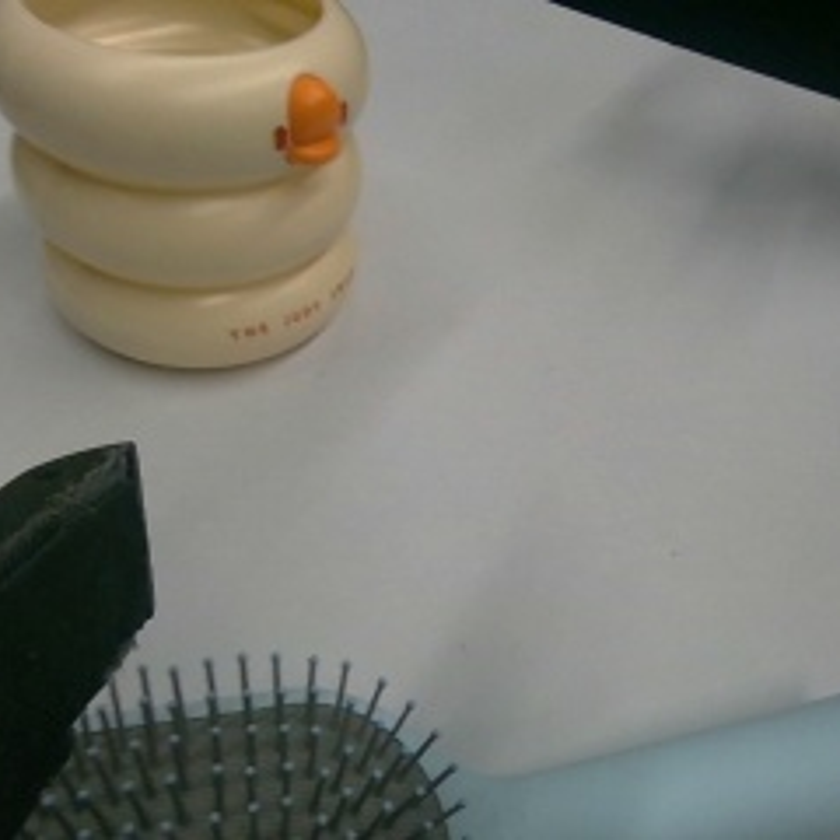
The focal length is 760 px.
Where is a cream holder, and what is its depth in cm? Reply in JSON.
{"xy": [180, 173], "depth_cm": 19.2}
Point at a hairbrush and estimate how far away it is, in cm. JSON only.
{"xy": [691, 789], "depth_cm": 16.7}
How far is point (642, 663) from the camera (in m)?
0.203
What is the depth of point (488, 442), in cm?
24.8
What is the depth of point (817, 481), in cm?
26.0
